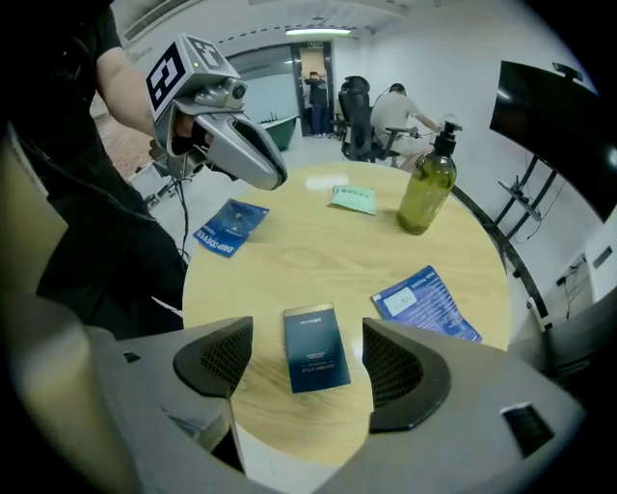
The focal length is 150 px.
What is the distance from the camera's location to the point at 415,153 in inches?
71.00

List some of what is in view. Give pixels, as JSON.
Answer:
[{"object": "blue drip coffee packet", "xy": [231, 227]}, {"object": "box", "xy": [315, 348]}]
